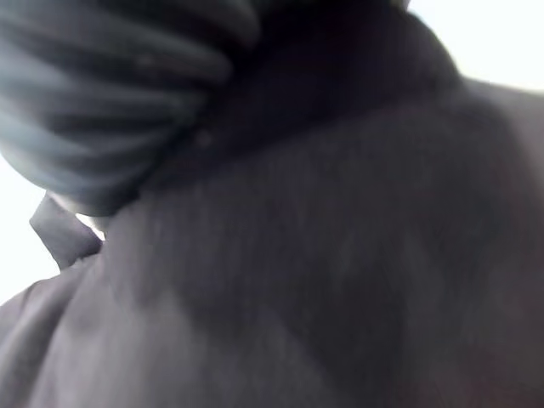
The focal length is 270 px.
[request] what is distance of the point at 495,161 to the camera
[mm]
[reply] 62mm.
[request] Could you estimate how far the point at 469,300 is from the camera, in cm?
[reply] 5.3cm.
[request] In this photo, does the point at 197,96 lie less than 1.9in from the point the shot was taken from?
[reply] Nope.
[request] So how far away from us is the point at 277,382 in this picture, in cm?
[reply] 4.9cm.
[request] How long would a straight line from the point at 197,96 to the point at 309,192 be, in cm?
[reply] 3.7cm.
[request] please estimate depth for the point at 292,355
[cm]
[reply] 5.1cm.
